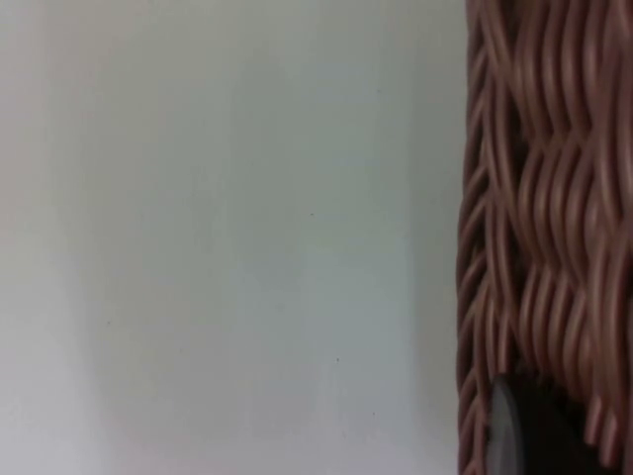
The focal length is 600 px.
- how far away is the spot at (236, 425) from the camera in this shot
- 0.256 metres
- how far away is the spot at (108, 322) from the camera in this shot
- 0.232 metres
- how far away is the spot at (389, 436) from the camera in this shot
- 0.287 metres
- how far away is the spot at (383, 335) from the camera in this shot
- 0.280 metres
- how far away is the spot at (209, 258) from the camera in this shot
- 0.245 metres
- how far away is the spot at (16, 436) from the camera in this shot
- 0.222 metres
